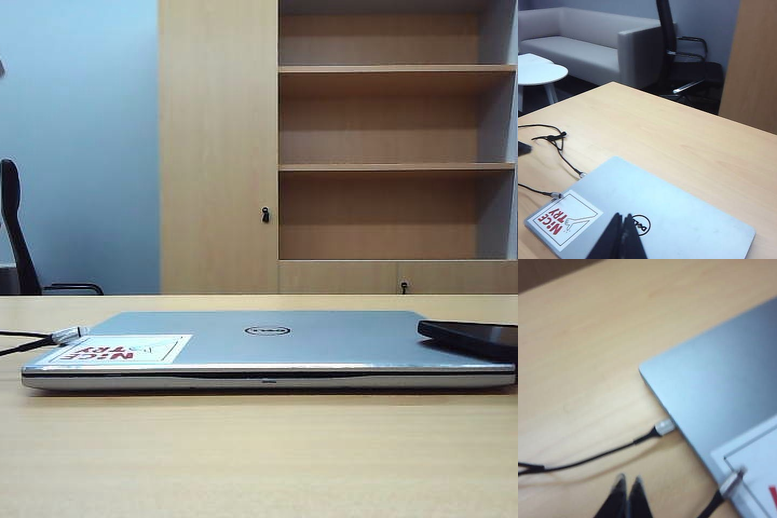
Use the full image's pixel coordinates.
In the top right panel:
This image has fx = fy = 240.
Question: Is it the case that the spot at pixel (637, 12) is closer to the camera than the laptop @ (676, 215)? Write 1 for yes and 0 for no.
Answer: 0

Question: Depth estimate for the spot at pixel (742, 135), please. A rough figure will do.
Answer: 0.7 m from the camera.

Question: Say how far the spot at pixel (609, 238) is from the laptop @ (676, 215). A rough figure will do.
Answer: roughly 0.4 m

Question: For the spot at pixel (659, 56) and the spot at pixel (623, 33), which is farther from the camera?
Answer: Probably the spot at pixel (659, 56).

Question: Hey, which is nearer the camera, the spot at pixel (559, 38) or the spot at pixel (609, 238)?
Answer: The nearer one is the spot at pixel (609, 238).

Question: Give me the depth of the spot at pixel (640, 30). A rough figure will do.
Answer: Estimated at 2.2 m.

